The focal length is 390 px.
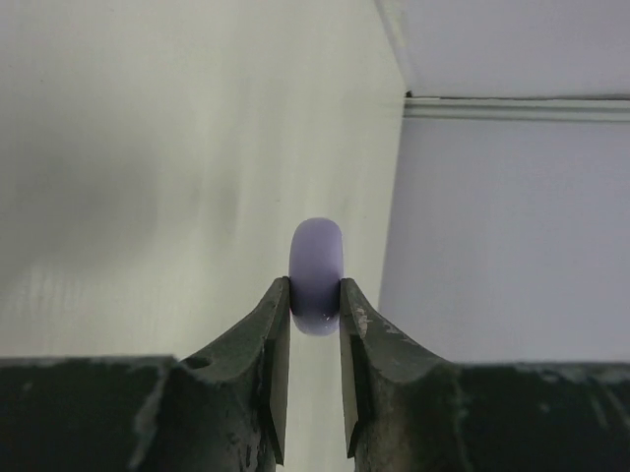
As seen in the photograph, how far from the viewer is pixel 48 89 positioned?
11.5 centimetres

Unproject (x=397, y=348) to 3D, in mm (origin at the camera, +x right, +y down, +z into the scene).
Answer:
(16, 24, 82)

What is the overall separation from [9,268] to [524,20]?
533 mm

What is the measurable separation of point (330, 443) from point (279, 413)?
46.5cm

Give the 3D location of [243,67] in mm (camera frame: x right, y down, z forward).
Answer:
(-43, -92, 209)

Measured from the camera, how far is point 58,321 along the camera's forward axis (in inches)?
5.05

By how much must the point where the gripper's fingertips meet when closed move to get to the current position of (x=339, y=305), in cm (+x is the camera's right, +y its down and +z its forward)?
(0.9, 0.7, -0.5)

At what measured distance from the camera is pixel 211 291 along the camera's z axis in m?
0.209

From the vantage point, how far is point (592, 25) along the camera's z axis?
0.434 metres

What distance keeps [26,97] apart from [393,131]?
0.577m

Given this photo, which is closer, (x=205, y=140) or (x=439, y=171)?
(x=205, y=140)

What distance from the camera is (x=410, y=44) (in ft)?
1.774

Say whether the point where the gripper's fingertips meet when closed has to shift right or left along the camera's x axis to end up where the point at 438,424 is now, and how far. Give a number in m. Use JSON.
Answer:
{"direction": "right", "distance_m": 0.016}

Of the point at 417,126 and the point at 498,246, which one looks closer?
the point at 498,246

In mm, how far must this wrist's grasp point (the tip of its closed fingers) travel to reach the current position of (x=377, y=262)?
509

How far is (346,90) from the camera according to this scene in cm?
37.8

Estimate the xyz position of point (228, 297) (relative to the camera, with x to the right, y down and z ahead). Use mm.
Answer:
(-55, 37, 227)

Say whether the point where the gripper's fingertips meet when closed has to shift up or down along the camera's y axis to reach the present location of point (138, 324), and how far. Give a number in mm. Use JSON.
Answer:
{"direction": "down", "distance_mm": 19}

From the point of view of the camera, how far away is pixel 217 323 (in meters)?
0.219

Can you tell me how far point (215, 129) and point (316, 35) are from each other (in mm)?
149

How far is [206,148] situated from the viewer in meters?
0.189

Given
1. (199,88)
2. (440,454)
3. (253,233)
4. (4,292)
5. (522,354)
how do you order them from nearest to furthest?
(440,454), (4,292), (199,88), (253,233), (522,354)

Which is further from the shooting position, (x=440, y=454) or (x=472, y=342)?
(x=472, y=342)

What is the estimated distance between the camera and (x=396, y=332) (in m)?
0.093

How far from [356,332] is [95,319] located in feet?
0.341

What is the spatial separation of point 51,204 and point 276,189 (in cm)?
15.7

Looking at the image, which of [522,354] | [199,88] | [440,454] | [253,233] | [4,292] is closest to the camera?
[440,454]
